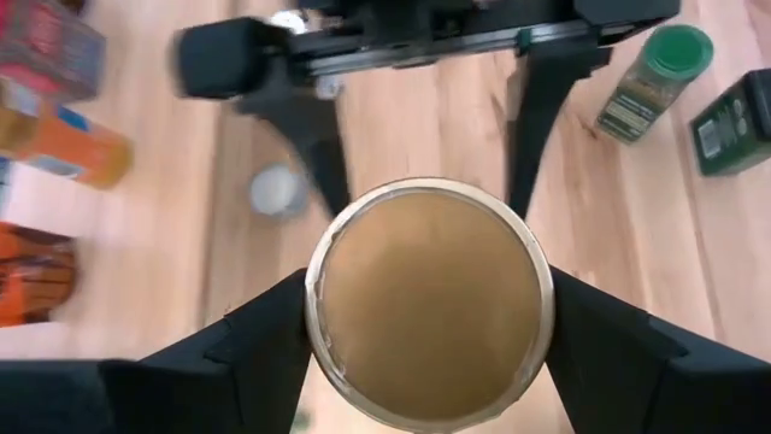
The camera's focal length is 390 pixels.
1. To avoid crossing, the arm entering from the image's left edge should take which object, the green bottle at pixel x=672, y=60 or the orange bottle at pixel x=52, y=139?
the orange bottle
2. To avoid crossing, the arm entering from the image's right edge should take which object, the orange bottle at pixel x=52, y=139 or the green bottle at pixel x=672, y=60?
the green bottle
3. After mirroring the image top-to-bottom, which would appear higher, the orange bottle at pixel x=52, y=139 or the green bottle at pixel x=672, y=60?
the orange bottle
